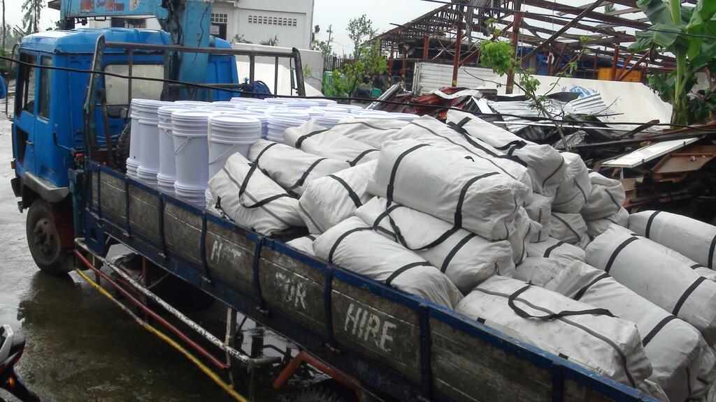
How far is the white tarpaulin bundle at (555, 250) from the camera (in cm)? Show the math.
Edge pixels: (527, 247), (585, 252)
Actual span ≈ 33.3 cm
Span in the image = √((585 - 527)² + (252 - 247)²) = 58 px
Focal length ≈ 630 px
Depth = focal length · actual span / span in the image = 630 · 33.3 / 58 = 361.7 cm
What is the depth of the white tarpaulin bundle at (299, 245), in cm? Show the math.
Edge pixels: (285, 242), (313, 242)
Actual span ≈ 15.6 cm
Span in the image = 313 - 285 = 28 px
Depth = focal length · actual span / span in the image = 630 · 15.6 / 28 = 351.0 cm
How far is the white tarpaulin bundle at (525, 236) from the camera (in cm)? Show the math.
Edge pixels: (521, 206), (516, 265)
Actual span ≈ 31.6 cm
Span in the image = √((521 - 516)² + (265 - 206)²) = 59 px
Depth = focal length · actual span / span in the image = 630 · 31.6 / 59 = 337.4 cm
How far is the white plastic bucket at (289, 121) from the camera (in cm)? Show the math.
Edge pixels: (266, 119), (309, 119)
Actual span ≈ 31.5 cm
Span in the image = 309 - 266 = 43 px
Depth = focal length · actual span / span in the image = 630 · 31.5 / 43 = 461.5 cm
